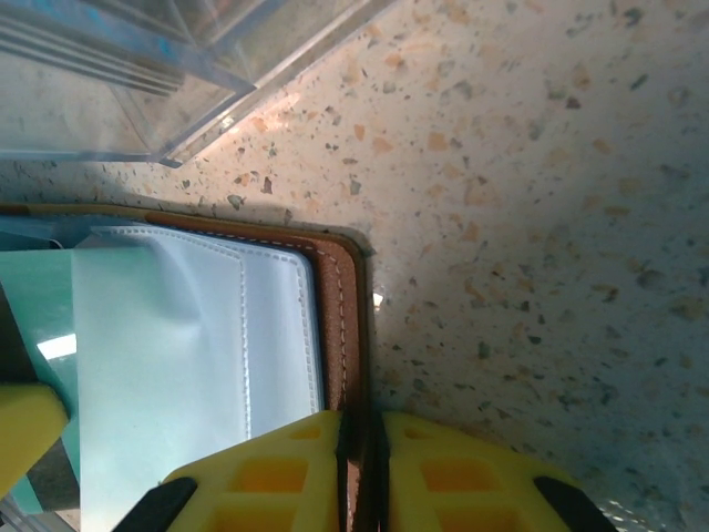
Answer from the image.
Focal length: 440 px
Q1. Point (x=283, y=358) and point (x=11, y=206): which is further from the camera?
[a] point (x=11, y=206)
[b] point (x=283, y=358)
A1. a

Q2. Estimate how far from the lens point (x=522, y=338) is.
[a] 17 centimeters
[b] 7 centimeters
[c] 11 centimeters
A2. b

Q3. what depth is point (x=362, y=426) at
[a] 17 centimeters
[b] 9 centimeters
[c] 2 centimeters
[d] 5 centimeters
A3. b

